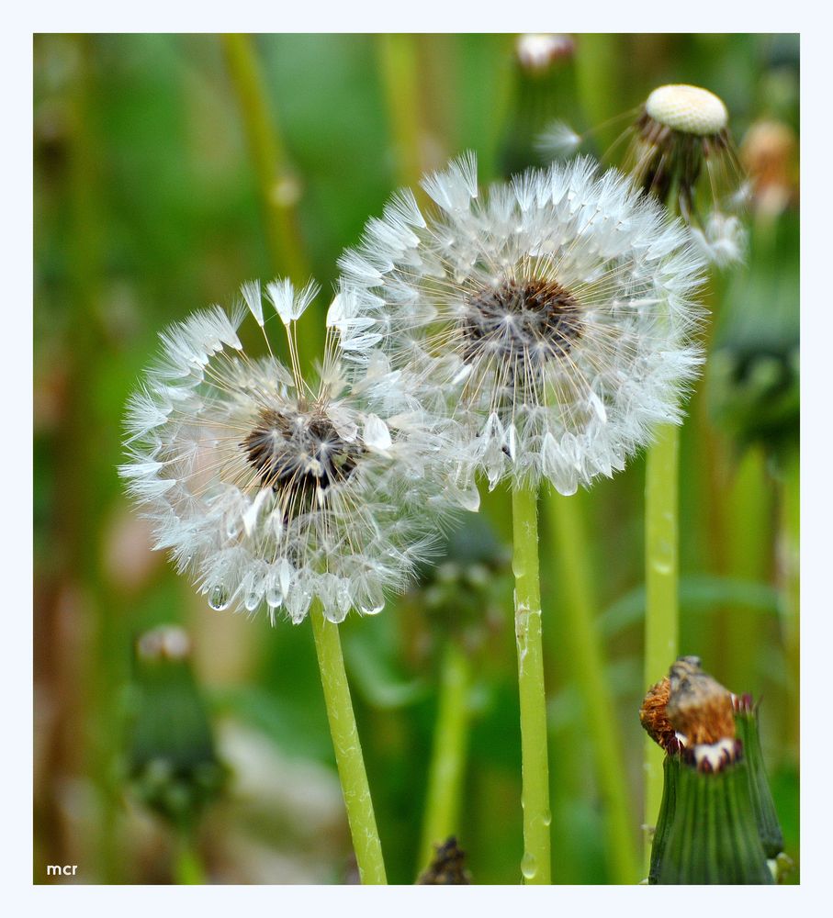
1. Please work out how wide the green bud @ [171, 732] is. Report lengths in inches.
0.4 in
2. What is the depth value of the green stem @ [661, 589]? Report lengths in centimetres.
20.6 cm
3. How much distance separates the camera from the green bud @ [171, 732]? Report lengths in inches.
9.1 in
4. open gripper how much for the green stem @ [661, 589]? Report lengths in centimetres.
0.4 cm
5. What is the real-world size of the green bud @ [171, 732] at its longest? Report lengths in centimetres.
2.8 cm
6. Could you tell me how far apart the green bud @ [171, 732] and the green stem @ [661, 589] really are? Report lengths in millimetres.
72 mm
